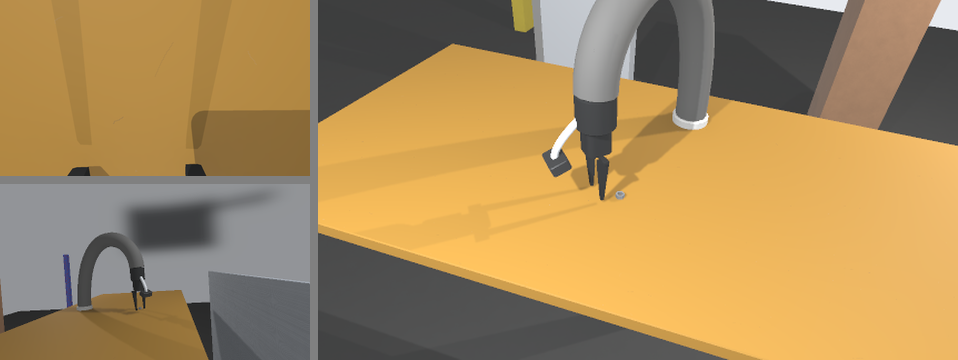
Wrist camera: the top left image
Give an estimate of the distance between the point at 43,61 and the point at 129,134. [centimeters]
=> 4.7cm
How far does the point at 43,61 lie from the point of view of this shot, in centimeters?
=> 8.5cm
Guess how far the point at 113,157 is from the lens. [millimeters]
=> 101mm
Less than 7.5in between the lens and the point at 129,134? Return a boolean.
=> true
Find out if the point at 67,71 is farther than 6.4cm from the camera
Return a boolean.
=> true
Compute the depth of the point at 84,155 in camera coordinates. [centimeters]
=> 10.1cm
